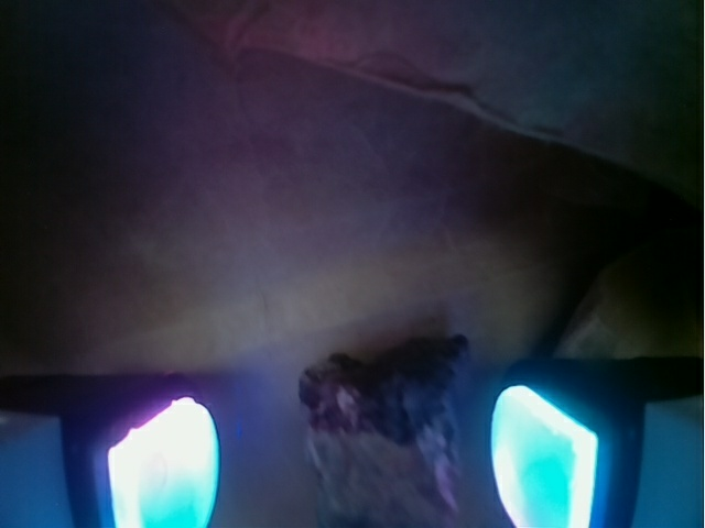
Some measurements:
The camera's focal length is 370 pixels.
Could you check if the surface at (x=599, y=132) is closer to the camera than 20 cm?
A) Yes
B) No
A
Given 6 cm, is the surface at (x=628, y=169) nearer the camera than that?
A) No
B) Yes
A
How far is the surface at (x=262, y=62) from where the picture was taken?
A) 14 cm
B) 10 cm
B
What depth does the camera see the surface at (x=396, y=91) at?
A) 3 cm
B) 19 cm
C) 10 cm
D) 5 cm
C
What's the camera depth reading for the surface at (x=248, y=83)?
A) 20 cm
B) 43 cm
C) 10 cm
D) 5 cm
C
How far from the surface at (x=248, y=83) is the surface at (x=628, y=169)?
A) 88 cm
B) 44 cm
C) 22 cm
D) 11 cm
D
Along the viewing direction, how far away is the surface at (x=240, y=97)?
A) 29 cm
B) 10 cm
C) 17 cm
B
